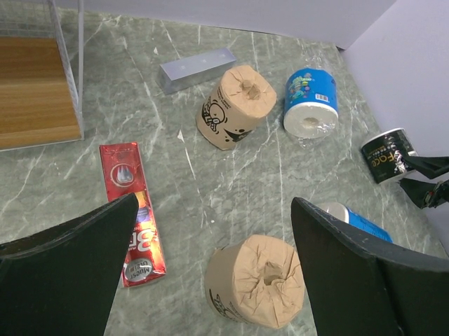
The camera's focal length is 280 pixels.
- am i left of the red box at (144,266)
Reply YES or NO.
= NO
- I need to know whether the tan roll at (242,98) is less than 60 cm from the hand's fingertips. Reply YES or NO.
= YES
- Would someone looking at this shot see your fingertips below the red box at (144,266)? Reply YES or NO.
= NO
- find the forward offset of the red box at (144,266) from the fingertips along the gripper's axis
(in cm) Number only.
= 5
